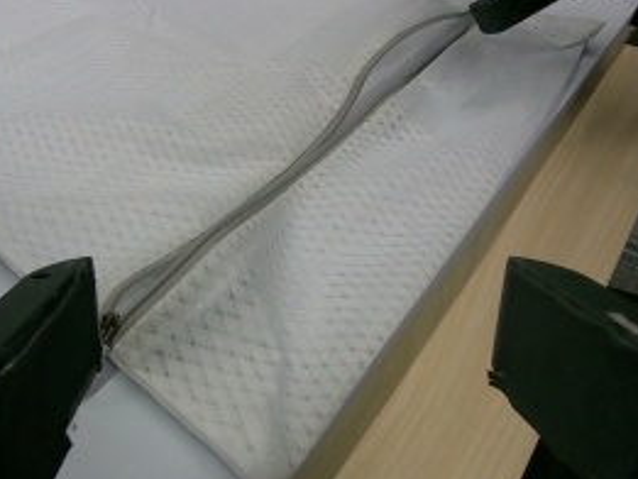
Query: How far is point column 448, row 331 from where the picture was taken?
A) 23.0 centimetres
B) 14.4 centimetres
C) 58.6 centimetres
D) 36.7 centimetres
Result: A)
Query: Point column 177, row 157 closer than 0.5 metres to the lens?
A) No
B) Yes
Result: B)
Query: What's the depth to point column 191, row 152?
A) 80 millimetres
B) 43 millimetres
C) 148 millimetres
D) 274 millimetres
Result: D)
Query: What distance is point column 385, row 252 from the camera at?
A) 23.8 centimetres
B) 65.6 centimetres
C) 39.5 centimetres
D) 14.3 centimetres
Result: A)
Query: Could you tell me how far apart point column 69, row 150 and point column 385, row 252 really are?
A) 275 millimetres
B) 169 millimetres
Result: B)
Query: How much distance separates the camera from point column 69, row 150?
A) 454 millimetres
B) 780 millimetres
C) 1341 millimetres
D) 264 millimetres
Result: D)
